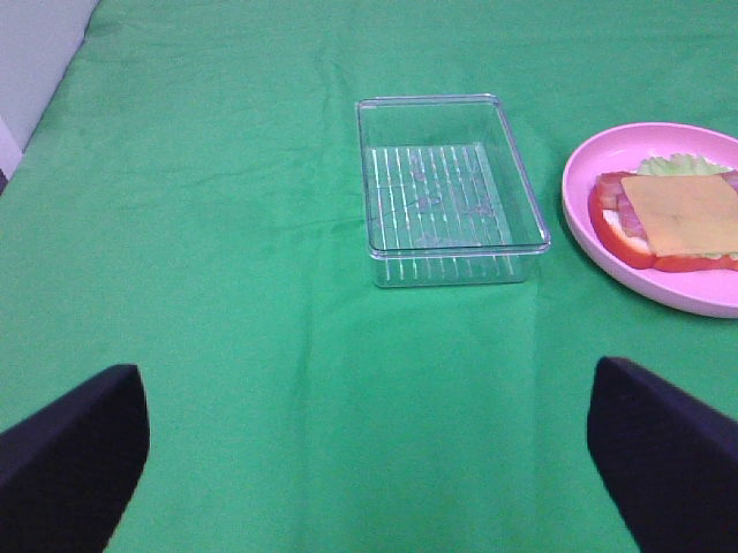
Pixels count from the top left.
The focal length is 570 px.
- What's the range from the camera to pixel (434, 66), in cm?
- Estimated at 65 cm.
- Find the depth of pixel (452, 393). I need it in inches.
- Roughly 15 in from the viewpoint.
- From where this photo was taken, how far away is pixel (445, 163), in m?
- Its depth is about 0.54 m.
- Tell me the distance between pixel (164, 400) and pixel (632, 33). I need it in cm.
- Looks like 67 cm.
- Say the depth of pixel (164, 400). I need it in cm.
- 38 cm, roughly.
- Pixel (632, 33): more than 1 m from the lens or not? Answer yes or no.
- no
